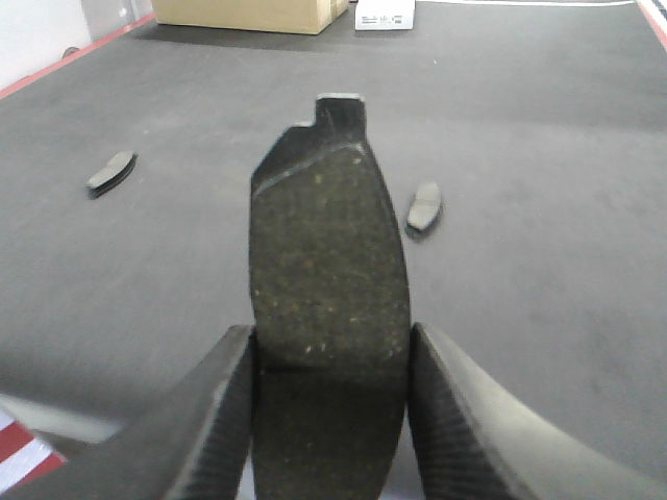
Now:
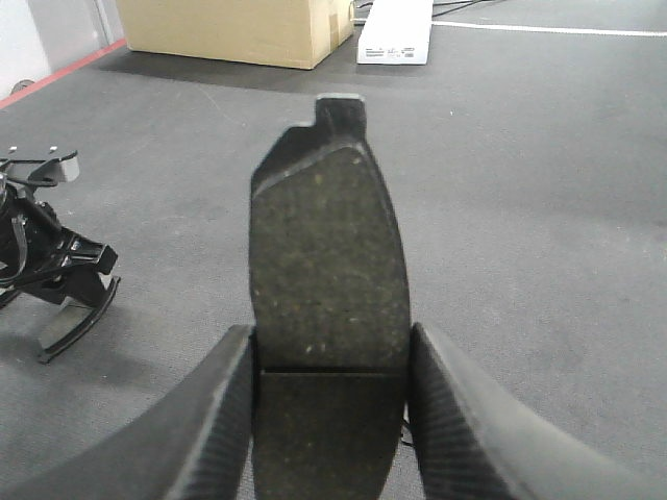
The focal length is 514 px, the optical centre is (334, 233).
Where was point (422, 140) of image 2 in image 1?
[413, 80]
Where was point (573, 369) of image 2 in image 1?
[525, 201]
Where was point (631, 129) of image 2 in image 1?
[573, 69]
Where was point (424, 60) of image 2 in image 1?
[410, 26]
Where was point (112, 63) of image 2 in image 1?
[144, 33]
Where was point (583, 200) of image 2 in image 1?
[535, 113]
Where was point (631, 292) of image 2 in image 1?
[566, 161]
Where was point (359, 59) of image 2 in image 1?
[356, 27]
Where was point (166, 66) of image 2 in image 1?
[191, 35]
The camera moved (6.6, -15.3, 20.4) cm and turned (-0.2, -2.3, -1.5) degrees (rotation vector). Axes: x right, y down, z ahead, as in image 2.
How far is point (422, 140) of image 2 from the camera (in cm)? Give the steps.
Match in image 1: (413, 80)
Lens distortion: small
Without the rotation = (413, 80) rotated by (0.2, 2.3, 1.5) degrees = (438, 79)
Disparity in y = 79 − 140 = -61 px
Pixels from centre = 79 − 233 = -154 px
Depth = (focal length × move down − pixels from centre × move ahead) ÷ disparity = (514 × (-15.3) − (-154) × 20.4) ÷ (-61) = (-7864.2 − (-3141.6)) ÷ (-61) = -4722.6 ÷ (-61) = 77.4 cm
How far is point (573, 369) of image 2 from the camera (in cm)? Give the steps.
Match in image 1: (525, 201)
Lens distortion: small
Without the rotation = (525, 201) rotated by (0.2, 2.3, 1.5) degrees = (550, 204)
Disparity in y = 204 − 369 = -165 px
Pixels from centre = 204 − 233 = -29 px
Depth = (focal length × move down − pixels from centre × move ahead) ÷ disparity = (514 × (-15.3) − (-29) × 20.4) ÷ (-165) = (-7864.2 − (-591.6)) ÷ (-165) = -7272.6 ÷ (-165) = 44.1 cm
